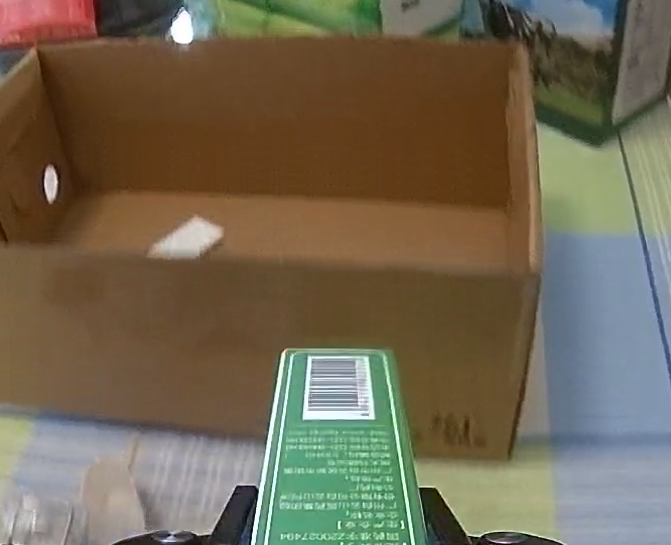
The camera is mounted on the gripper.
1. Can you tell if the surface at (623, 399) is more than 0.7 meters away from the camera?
no
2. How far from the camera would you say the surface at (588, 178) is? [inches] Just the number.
21.6
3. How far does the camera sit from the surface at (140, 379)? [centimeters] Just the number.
36.9
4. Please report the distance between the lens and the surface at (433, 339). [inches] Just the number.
12.4
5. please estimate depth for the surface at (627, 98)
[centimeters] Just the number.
57.4
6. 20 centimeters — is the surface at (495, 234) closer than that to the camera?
no
